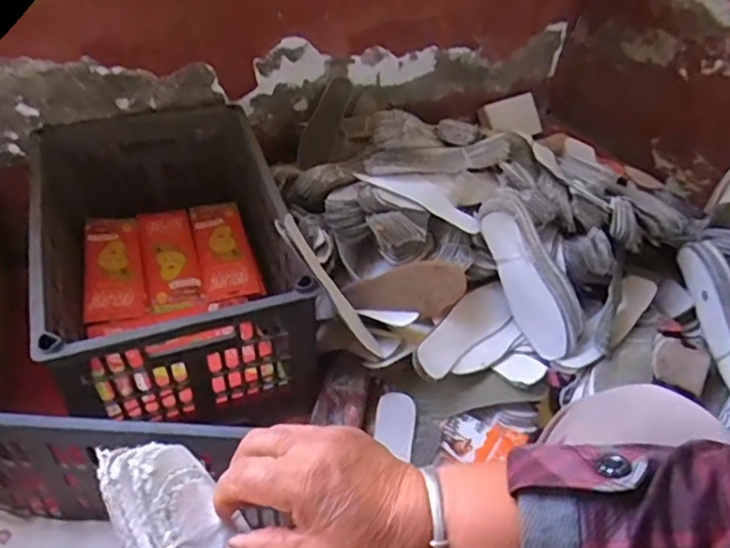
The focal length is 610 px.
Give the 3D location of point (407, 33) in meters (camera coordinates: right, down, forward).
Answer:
(0.093, -0.522, 1.330)

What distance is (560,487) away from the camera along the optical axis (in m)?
0.31

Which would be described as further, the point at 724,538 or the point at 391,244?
the point at 391,244

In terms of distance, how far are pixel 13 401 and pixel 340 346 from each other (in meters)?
0.47

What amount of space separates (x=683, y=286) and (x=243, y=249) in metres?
0.74

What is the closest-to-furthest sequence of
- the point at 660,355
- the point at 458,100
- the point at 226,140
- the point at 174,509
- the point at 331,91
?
1. the point at 174,509
2. the point at 660,355
3. the point at 226,140
4. the point at 331,91
5. the point at 458,100

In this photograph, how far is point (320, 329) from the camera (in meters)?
0.90

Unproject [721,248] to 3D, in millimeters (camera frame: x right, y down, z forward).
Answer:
(537, -39, 924)

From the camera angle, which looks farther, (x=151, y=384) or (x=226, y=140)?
(x=226, y=140)

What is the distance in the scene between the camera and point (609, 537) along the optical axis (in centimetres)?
30.8

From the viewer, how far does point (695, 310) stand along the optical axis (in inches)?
36.87

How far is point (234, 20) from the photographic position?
3.584ft

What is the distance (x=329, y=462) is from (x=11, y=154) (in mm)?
943

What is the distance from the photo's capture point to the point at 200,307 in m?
1.02

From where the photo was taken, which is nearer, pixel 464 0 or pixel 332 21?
pixel 332 21

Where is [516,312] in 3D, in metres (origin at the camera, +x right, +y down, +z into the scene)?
(0.223, 0.057, 0.901)

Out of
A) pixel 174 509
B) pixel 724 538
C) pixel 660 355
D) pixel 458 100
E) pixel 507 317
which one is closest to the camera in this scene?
pixel 724 538

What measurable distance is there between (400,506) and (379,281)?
59.3cm

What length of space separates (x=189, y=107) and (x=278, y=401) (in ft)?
1.90

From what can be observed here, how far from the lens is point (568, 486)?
0.31 m

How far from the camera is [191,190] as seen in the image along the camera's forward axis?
117.9cm

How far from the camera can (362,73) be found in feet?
4.39

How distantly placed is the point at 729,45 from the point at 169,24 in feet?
3.58
